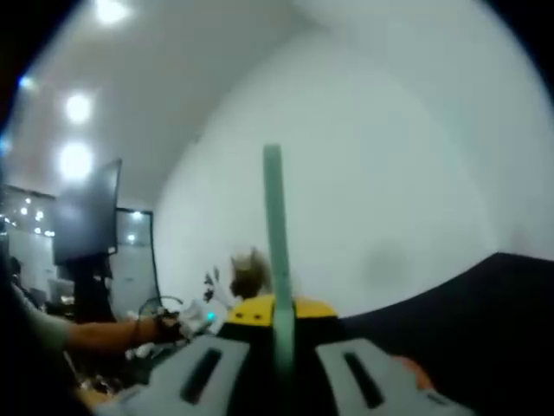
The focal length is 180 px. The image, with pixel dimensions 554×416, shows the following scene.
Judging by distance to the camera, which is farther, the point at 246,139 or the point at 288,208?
the point at 246,139

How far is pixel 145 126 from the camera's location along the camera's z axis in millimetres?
1151

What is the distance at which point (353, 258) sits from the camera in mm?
565

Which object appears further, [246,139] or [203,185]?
[203,185]

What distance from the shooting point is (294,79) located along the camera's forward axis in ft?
2.697

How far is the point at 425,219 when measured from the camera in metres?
0.435

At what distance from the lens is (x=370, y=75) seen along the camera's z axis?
1.863ft

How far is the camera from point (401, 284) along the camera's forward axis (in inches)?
17.80

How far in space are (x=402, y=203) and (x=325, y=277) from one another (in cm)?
37.2

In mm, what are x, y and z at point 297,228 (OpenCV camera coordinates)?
(49, 78, 714)

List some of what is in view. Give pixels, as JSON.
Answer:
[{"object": "broom", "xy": [275, 234]}]

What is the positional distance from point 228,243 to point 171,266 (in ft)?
3.533

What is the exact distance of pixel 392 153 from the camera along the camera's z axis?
20.39 inches

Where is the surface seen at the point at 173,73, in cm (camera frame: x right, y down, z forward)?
(-83.2, -101.0, 87.5)

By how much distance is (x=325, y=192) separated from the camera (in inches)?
25.88

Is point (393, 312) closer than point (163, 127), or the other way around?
point (393, 312)

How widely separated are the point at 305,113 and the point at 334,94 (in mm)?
169

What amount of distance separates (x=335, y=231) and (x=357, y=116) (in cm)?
45.2
